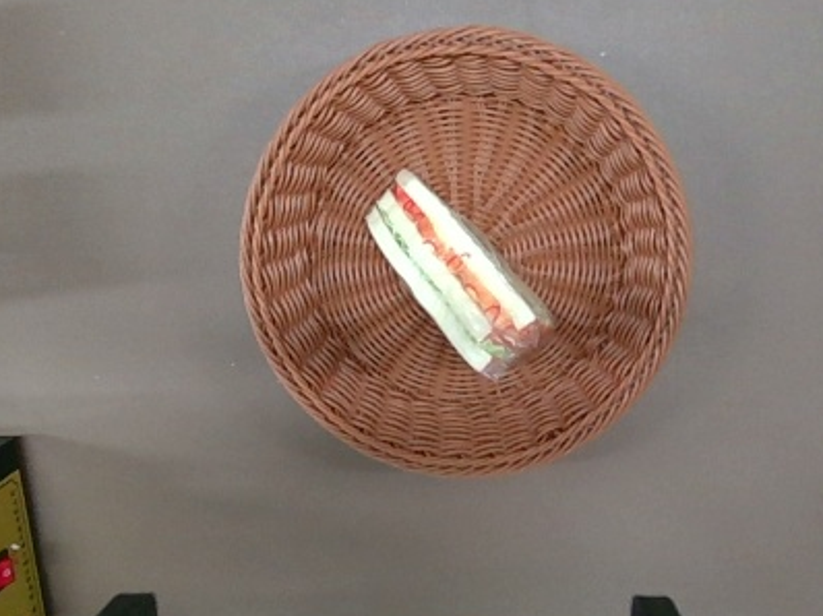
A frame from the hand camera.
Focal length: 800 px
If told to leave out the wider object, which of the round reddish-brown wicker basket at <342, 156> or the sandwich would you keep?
the sandwich
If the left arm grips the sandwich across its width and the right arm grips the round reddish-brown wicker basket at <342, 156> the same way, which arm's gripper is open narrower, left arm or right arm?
left arm
